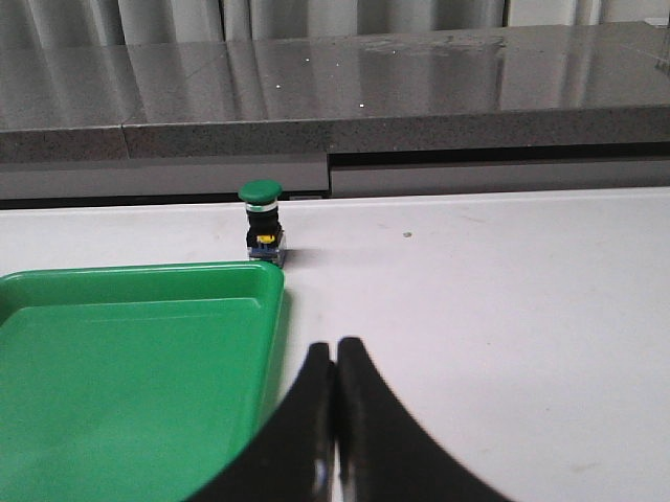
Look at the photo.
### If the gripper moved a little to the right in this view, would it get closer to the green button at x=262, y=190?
No

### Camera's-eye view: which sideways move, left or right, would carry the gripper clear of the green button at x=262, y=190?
Right

